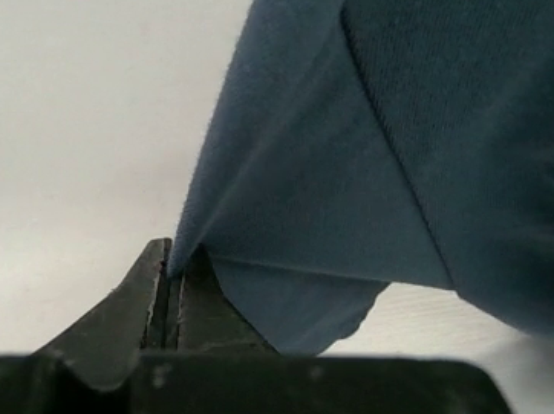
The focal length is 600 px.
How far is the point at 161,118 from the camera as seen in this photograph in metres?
0.507

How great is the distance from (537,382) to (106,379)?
0.405 m

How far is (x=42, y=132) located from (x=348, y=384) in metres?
0.530

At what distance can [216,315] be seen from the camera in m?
0.096

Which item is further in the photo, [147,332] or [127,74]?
[127,74]

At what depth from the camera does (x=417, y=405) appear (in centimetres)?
3.4

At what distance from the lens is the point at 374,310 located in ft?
1.434

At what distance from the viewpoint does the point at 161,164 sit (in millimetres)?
492

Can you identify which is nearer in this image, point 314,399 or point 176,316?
point 314,399

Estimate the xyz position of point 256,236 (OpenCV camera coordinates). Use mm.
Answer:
(-5, 7, 146)

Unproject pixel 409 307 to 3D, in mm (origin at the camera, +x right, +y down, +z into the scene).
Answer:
(91, 70, 436)

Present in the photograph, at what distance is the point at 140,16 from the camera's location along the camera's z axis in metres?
0.546

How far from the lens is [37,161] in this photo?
1.654 ft

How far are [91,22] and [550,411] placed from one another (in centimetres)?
48.5

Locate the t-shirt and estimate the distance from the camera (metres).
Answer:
[458, 45], 0.130 metres

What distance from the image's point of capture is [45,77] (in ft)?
1.752

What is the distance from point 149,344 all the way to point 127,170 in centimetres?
42.5

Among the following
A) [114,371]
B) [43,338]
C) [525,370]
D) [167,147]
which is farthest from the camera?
[167,147]
